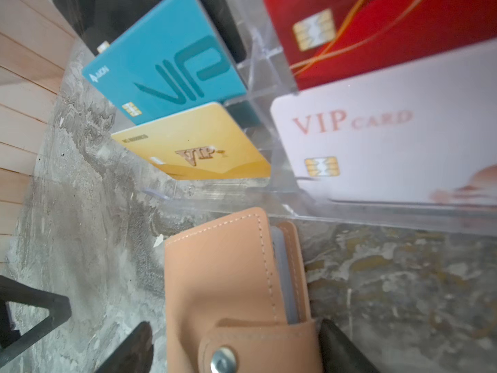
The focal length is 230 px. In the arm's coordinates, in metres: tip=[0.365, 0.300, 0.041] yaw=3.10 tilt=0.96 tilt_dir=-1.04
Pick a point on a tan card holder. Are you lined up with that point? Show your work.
Tan card holder: at (228, 327)
Spot straight below the gripper: (231, 333)
Error right in the picture ≈ 0.006 m
Error up in the picture ≈ 0.004 m
Picture right, in the arm's axes = (cos(yaw), sin(yaw)) = (cos(3.10), sin(3.10)) = (-0.999, 0.042)
Picture up, in the arm's axes = (-sin(yaw), cos(yaw)) = (-0.042, -0.999)
Move = error right × picture right + error up × picture up = 0.006 × (-0.999, 0.042) + 0.004 × (-0.042, -0.999) = (-0.006, -0.004) m
Target = tip + move = (0.365, 0.300) + (-0.006, -0.004) = (0.359, 0.296) m
Distance to move = √((-0.006)² + (-0.004)²) = 0.007 m
Lined up (within 0.02 m)? 0.007 < 0.02, so yes
